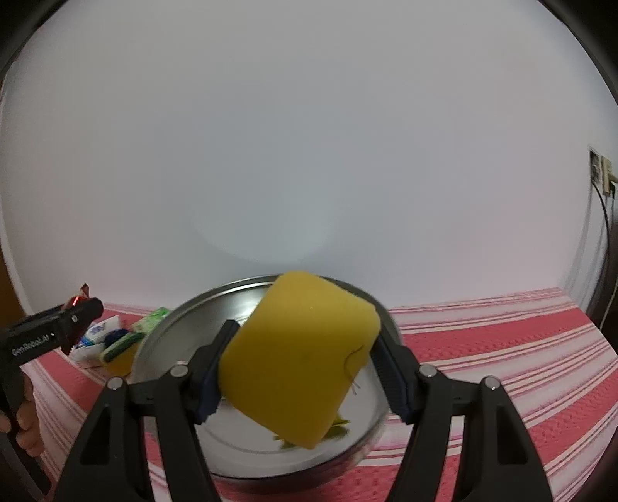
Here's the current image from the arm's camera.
**Calculate the distance from pixel x=315, y=309 to pixel x=313, y=193. Give it in inches.**
8.1 inches

**Which of pixel x=313, y=193 and pixel x=148, y=306 is at the greater distance from the camera?**
Pixel x=148, y=306

**What's the depth of pixel x=253, y=390 in this frame in inches?**
3.2 inches

**Tell me the distance between pixel x=253, y=390 and pixel x=483, y=381. Give it in inches.**
3.5 inches

